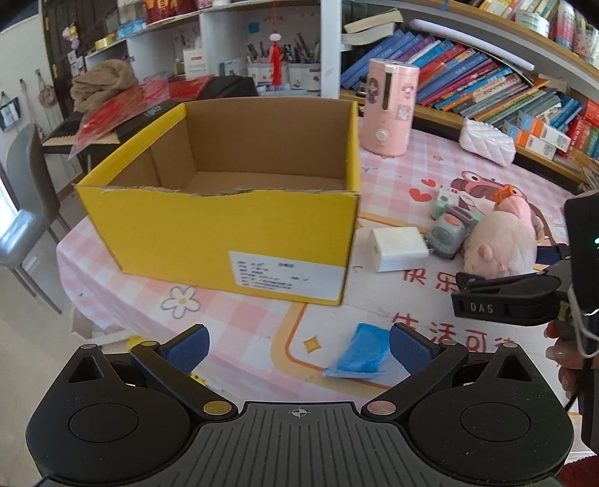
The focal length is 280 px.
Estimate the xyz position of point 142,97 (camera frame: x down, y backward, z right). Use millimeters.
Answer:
(-473, -623, -468)

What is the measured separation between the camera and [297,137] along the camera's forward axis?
34.9cm

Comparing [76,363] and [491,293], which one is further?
[491,293]

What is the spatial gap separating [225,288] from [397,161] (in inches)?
13.57

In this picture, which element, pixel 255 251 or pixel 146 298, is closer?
pixel 255 251

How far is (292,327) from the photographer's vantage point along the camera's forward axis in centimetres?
22.8

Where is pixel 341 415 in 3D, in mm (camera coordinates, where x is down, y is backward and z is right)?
(36, -57, 9)

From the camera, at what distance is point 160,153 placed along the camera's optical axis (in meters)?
0.298

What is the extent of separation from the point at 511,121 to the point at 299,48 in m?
0.630

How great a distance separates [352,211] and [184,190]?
0.295m

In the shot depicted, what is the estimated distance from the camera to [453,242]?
259 mm

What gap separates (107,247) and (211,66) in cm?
75.3

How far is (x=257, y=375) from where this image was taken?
19.9cm

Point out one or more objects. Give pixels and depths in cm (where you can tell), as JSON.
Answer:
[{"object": "white charger", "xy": [399, 249], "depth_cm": 25.3}, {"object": "grey chair", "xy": [23, 210]}, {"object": "open yellow cardboard box", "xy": [225, 232], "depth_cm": 19.4}, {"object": "bookshelf", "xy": [487, 86], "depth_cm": 45.5}, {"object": "blue crumpled wrapper", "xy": [361, 354], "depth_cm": 19.0}, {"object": "grey-green toy", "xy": [447, 234], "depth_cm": 25.9}]

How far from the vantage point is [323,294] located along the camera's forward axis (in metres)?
0.230

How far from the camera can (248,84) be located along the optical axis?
636mm

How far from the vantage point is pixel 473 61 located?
0.432 metres
